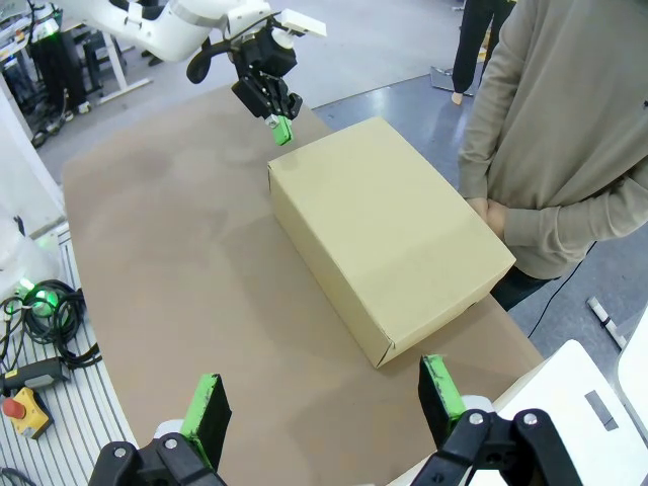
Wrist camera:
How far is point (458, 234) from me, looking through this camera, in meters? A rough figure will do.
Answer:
0.49
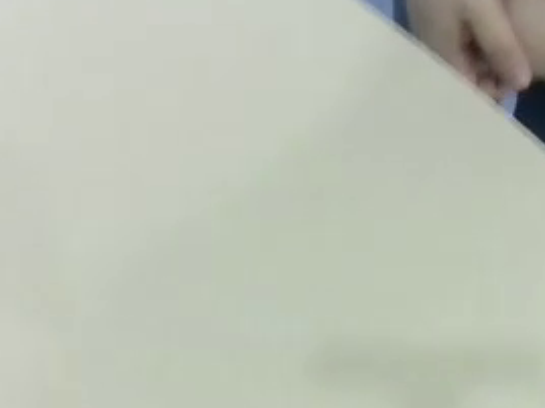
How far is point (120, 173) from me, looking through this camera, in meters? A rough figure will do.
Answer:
0.27
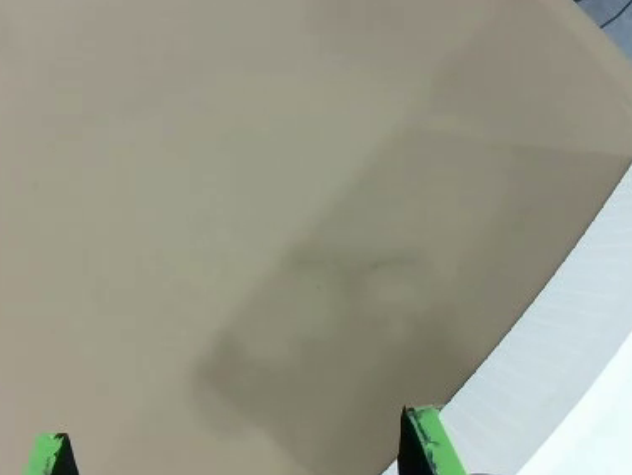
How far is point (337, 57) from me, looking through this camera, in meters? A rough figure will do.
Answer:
0.40
